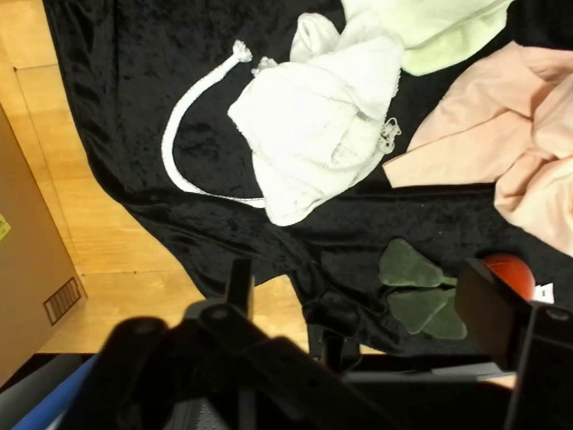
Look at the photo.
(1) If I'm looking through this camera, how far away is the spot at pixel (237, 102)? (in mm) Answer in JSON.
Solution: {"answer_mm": 499}
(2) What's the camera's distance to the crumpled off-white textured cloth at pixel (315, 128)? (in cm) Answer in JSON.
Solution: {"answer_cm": 47.0}
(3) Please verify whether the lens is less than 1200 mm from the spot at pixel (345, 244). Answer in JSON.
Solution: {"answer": true}
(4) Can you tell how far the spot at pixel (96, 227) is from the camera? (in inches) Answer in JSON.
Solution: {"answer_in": 25.2}
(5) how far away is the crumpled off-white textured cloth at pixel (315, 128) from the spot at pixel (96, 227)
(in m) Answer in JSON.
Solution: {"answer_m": 0.372}
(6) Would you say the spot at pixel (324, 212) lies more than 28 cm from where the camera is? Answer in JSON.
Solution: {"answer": true}
